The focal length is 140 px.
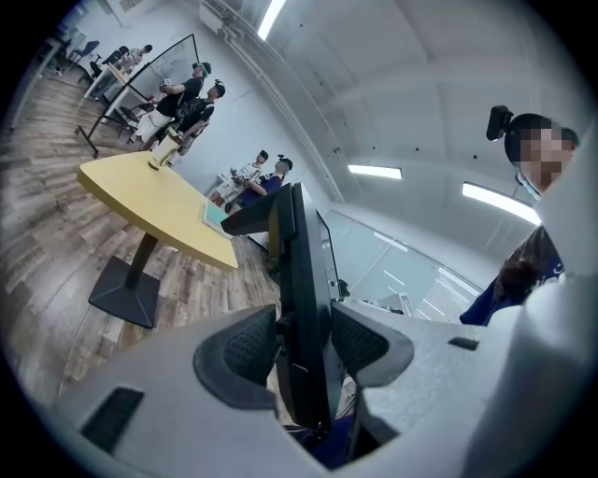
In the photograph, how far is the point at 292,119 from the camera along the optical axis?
2.663 m

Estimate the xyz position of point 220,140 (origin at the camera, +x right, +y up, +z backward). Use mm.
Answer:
(-1772, 2137, -2525)

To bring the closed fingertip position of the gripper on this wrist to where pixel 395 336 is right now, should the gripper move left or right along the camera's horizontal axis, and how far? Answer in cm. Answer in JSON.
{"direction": "right", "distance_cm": 3.9}

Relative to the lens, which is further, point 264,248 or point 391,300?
point 264,248

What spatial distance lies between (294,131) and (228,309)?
3.768m

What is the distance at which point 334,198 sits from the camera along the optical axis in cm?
445.8

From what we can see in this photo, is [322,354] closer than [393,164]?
Yes

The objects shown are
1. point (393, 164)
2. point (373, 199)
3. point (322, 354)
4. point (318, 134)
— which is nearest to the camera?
point (322, 354)

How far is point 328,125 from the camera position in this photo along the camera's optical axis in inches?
95.75

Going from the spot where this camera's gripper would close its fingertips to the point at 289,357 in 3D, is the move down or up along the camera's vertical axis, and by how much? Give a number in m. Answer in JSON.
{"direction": "down", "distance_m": 0.038}

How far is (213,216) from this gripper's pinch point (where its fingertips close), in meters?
0.680

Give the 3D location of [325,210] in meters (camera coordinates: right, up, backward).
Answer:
(0.799, 0.851, -4.495)

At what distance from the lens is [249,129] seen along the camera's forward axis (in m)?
2.708

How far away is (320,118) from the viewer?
2897 millimetres

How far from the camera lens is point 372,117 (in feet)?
7.485

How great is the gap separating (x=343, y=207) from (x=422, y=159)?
244.4 centimetres

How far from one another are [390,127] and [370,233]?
2392mm

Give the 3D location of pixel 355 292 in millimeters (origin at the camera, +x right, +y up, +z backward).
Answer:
(1038, -1071, -2487)

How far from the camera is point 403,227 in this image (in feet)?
9.119

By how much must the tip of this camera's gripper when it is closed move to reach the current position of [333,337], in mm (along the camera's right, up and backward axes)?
(18, -27, 13)

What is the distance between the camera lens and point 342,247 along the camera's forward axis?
3.284 meters

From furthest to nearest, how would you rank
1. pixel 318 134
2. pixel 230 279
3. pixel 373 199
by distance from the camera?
pixel 373 199
pixel 318 134
pixel 230 279

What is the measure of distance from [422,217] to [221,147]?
15.703 feet

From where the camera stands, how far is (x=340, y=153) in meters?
2.832

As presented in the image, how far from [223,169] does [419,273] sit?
4.513m

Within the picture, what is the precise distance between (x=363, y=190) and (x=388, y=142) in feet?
4.911

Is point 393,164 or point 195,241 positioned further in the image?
point 393,164
